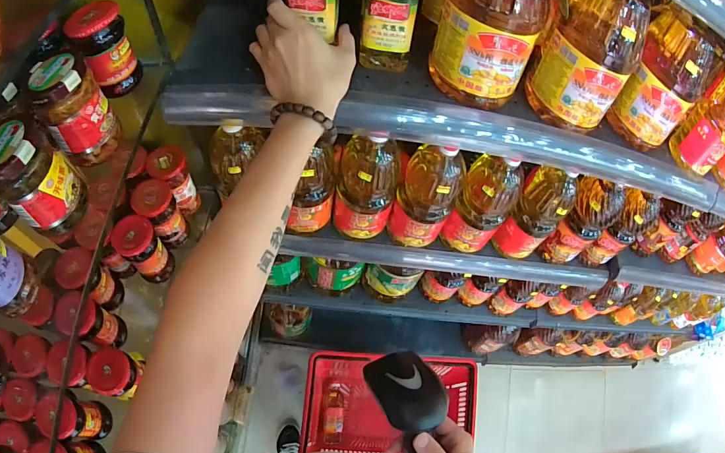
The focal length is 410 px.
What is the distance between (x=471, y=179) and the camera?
27.22 inches

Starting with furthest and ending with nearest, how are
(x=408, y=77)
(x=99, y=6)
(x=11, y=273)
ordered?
(x=408, y=77)
(x=99, y=6)
(x=11, y=273)

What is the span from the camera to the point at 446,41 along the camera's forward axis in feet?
1.403

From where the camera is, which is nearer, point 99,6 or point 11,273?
point 11,273

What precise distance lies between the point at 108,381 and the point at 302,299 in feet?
2.638

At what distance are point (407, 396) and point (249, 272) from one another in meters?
0.194

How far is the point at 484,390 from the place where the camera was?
186.0cm

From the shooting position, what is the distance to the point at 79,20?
0.317m

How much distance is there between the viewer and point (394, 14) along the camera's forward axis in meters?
0.414

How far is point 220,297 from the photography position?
1.056ft

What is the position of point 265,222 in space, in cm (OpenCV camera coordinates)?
(-8.7, -0.4, 35.9)

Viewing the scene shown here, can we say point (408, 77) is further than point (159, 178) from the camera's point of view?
No

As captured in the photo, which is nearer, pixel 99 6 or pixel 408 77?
pixel 99 6

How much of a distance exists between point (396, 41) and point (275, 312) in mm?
1077

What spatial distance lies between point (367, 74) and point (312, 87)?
4.24 inches

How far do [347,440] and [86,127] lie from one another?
1.176 meters

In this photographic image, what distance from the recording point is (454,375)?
1161 millimetres

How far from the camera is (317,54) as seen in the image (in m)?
0.400

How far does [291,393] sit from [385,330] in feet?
1.550

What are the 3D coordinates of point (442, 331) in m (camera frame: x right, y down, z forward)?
(0.337, 0.415, 1.598)

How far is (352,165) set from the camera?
656 mm

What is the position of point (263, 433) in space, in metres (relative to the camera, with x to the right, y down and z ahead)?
(-0.372, 0.834, 1.442)

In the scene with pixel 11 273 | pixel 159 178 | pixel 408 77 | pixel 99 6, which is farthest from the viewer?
pixel 159 178
